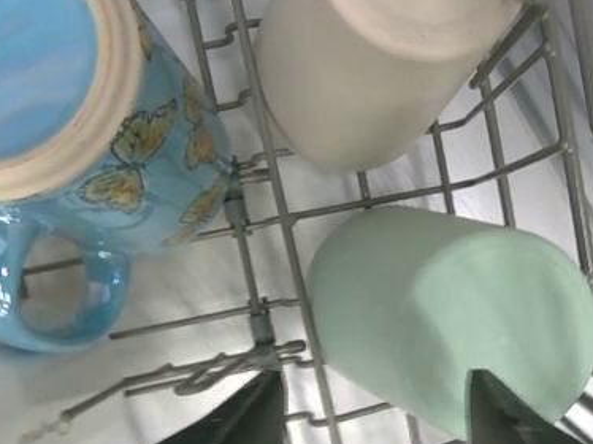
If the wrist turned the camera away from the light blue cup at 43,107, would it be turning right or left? Right.
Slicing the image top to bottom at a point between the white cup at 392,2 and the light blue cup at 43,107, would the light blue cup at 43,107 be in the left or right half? Left.
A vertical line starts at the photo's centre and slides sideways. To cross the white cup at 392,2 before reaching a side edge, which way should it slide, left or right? Right.
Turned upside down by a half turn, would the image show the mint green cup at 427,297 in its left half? Yes.
